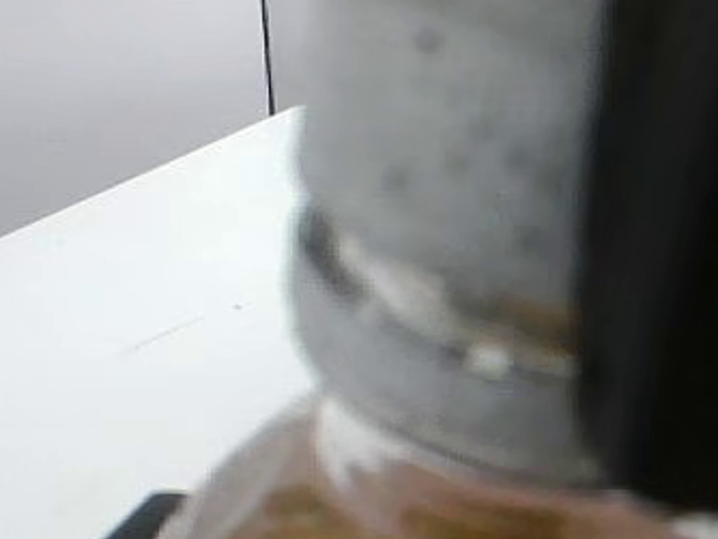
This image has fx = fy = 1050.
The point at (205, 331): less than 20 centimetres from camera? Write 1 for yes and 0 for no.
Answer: 0
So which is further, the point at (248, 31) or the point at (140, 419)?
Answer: The point at (248, 31)
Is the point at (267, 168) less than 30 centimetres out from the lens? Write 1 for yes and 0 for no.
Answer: 0
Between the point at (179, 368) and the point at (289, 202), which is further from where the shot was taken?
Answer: The point at (289, 202)
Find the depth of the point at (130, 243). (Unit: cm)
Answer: 54.0 centimetres
